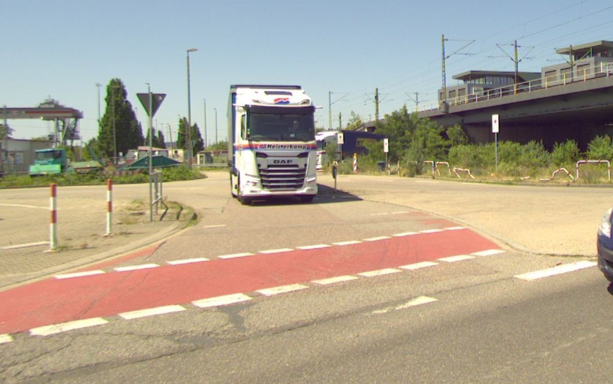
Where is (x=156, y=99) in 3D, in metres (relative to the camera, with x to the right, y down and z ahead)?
(-4.41, -2.65, 18.30)

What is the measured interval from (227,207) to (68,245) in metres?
8.71

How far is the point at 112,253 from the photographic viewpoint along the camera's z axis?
955 centimetres

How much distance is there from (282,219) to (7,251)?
5.73 m

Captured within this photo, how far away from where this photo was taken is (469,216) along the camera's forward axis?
45.6 feet

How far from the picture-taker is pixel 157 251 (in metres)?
9.53

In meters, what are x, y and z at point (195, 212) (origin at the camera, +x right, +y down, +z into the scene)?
(-2.95, 0.51, 16.75)

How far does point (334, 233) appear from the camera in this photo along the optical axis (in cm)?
1140

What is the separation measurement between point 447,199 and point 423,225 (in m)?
7.49

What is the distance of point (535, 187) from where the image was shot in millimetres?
24994

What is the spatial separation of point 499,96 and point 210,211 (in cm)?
4572

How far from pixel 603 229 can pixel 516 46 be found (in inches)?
2813

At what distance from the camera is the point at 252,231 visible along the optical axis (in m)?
12.1

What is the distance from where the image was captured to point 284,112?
19.5 metres

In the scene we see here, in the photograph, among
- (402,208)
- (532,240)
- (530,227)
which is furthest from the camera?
(402,208)

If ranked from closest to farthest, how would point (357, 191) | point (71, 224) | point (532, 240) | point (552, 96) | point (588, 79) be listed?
point (532, 240) → point (71, 224) → point (357, 191) → point (588, 79) → point (552, 96)

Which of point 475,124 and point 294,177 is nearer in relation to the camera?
point 294,177

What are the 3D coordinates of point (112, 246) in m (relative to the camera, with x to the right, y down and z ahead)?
(-3.10, 0.83, 10.29)

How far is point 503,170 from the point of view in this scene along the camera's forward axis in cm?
3362

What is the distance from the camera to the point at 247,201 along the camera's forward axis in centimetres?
2045

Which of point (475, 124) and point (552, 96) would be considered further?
point (475, 124)

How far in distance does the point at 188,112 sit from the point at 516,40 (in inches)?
1704

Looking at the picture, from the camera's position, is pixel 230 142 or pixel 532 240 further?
pixel 230 142
